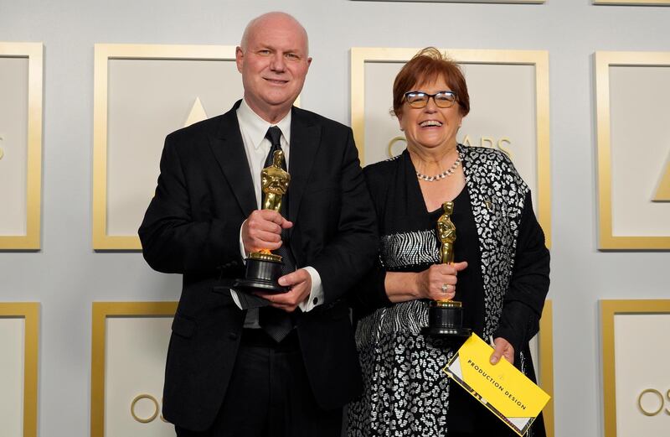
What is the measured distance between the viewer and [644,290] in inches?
108

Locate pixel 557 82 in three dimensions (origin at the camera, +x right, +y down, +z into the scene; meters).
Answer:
(0.83, -0.51, 2.76)

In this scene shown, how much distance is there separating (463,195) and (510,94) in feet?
2.94

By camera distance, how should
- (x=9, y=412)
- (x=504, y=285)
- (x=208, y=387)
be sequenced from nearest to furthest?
1. (x=208, y=387)
2. (x=504, y=285)
3. (x=9, y=412)

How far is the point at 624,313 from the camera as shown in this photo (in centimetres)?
273

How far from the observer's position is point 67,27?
2646 millimetres

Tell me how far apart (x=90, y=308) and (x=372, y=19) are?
4.72ft

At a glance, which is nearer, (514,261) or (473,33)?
(514,261)

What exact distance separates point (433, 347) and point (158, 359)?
1152 mm

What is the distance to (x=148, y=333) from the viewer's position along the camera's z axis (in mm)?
2619

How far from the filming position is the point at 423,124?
201 cm

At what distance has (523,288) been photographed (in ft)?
6.52

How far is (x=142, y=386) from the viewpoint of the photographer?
2.62 metres

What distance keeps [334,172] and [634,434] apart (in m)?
1.67

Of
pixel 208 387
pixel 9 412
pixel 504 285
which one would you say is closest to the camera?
pixel 208 387

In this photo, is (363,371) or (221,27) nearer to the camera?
(363,371)

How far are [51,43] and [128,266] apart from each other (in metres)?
0.84

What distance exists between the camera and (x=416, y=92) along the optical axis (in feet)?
6.61

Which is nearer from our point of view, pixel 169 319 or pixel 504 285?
pixel 504 285

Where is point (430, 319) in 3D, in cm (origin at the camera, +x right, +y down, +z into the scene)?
(24, 25, 183)

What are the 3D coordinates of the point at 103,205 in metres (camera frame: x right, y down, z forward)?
(-0.81, -0.05, 2.60)

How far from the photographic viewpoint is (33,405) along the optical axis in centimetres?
257

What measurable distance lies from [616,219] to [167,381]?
1794mm
